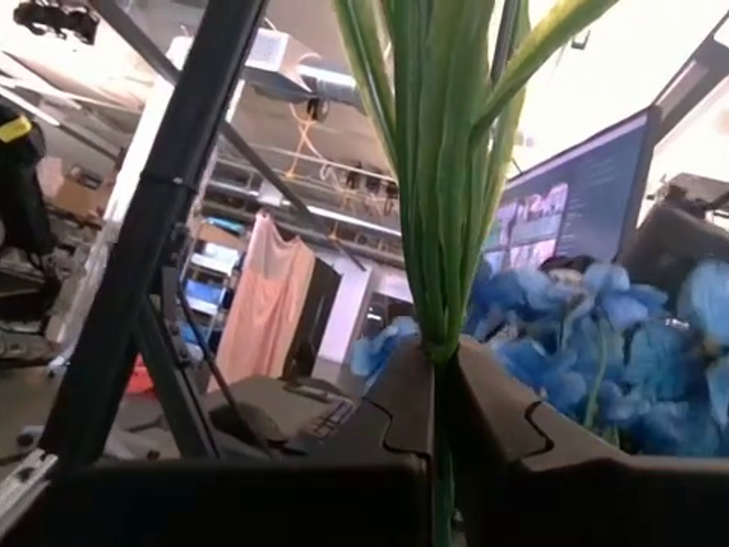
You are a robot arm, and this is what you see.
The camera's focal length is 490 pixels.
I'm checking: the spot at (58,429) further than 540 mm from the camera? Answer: No
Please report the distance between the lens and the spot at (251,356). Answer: That's 375 cm.
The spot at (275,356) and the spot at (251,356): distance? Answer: I'd say 29 cm.
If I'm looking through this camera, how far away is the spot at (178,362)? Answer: That's 37 cm.
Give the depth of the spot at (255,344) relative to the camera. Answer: That's 378 cm.
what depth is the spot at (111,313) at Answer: That's 37 cm.
